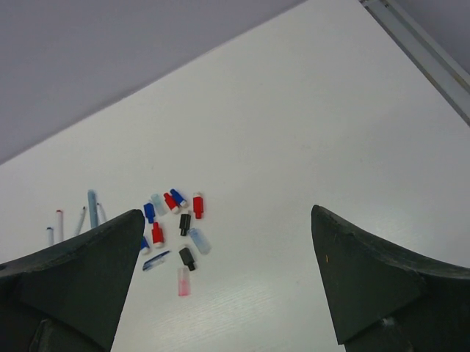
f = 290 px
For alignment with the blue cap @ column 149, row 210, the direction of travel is left.
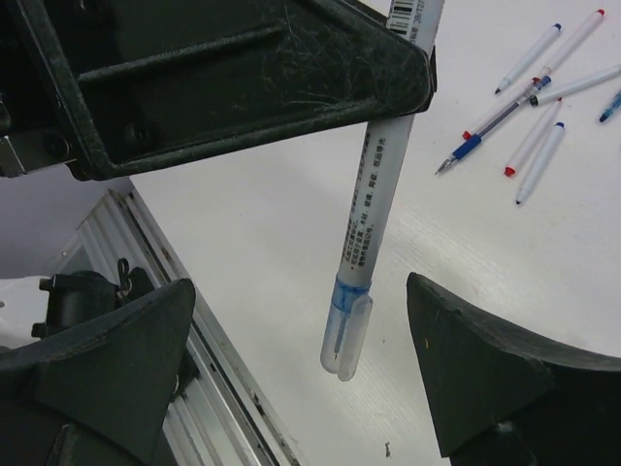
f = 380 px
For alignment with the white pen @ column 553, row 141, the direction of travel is right.
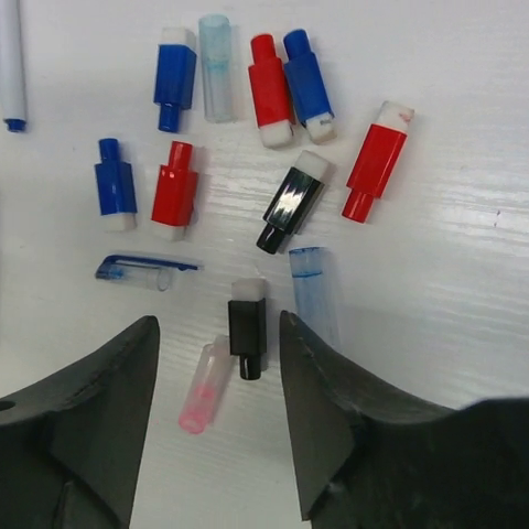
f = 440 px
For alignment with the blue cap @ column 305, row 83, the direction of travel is right.
